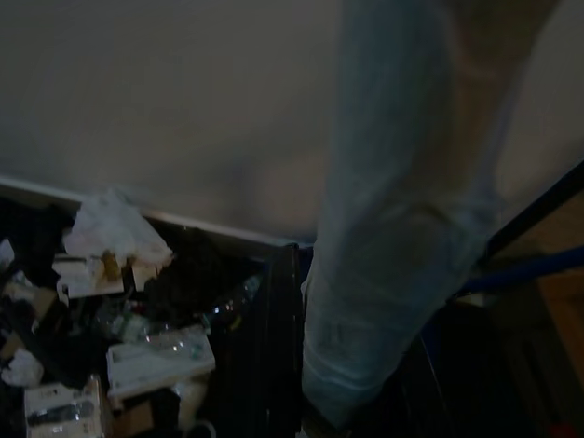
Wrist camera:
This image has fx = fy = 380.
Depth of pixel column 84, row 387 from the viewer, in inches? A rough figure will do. Approximately 22 inches
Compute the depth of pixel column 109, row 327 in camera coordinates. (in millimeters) Approximately 624 millimeters
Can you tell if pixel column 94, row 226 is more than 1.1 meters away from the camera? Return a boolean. False
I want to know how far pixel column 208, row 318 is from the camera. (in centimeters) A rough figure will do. Approximately 67 centimeters
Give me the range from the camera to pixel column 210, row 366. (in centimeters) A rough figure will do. Approximately 62 centimeters
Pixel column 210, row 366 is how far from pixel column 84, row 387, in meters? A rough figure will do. Approximately 0.19 meters
